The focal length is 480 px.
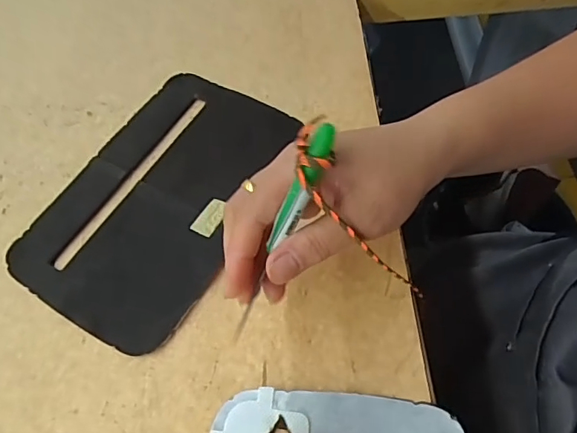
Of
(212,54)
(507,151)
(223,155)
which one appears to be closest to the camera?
(507,151)

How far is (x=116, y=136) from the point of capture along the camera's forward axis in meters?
0.36

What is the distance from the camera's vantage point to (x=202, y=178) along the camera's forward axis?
33.9 centimetres

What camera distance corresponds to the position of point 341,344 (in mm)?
268

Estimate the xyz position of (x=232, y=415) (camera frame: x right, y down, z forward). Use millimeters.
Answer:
(-29, 104, 250)

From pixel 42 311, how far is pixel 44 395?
0.05 m

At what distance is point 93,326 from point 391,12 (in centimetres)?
36.0

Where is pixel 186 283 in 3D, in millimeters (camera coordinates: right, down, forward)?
(-62, 41, 293)

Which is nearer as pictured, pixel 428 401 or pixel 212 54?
pixel 428 401

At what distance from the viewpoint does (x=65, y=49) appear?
0.41 metres

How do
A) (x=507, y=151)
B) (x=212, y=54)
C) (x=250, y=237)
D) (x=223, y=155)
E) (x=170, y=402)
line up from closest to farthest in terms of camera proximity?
1. (x=250, y=237)
2. (x=170, y=402)
3. (x=507, y=151)
4. (x=223, y=155)
5. (x=212, y=54)

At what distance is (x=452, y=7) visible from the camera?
43.3 cm

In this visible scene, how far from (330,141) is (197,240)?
0.13 metres

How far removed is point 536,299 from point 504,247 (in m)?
0.11

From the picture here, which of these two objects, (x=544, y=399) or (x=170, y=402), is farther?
(x=544, y=399)

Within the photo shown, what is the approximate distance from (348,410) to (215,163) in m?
0.19

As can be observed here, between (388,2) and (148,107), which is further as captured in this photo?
(388,2)

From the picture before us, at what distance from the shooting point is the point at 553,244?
42.2 cm

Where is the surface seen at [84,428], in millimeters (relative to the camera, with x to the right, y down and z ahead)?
(-109, 114, 259)

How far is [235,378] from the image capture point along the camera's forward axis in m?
0.27

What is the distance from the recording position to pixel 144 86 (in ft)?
1.27

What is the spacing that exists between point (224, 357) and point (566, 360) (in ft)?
0.69

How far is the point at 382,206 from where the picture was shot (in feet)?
0.75
